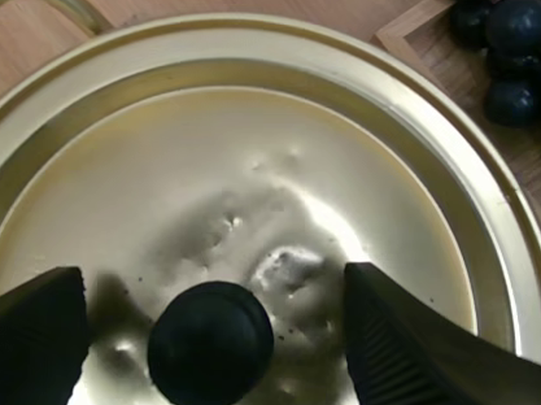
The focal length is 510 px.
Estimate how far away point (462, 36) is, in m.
0.202
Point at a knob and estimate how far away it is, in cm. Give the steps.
Position in the image: (210, 345)
Edge pixels: (168, 305), (251, 388)
Size in pixels = √((251 - 168)² + (388 - 305)²) = 117 px
Physical size ≈ 2.4 cm
Distance = focal length · physical size / size in pixels = 510 · 2.4 / 117 = 10.5 cm
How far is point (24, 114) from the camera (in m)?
0.136
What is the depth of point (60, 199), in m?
0.137
